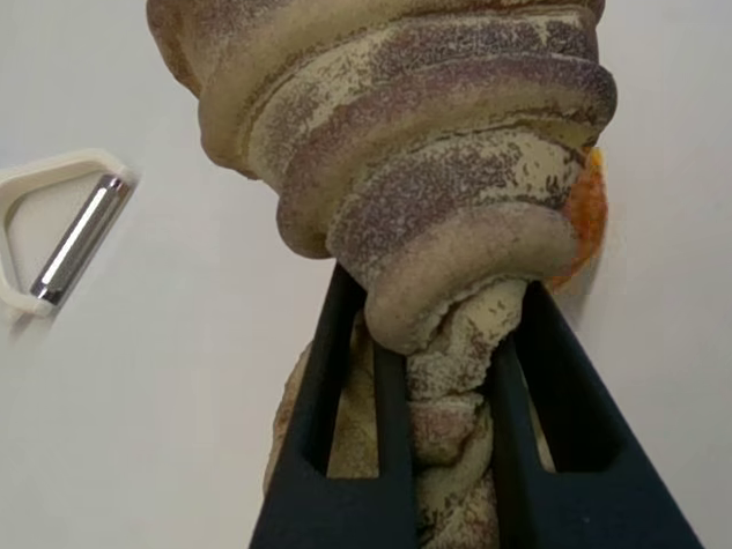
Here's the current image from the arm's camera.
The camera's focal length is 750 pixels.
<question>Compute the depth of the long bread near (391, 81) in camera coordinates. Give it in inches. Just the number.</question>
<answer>3.4</answer>
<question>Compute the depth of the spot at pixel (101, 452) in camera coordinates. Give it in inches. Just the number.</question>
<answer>9.9</answer>
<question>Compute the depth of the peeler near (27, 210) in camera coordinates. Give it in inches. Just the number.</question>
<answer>11.4</answer>
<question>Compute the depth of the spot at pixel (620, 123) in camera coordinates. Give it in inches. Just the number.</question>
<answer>10.5</answer>
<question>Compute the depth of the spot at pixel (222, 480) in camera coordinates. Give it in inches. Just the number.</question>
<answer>9.5</answer>
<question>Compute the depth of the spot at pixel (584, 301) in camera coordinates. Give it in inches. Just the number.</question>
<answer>9.6</answer>
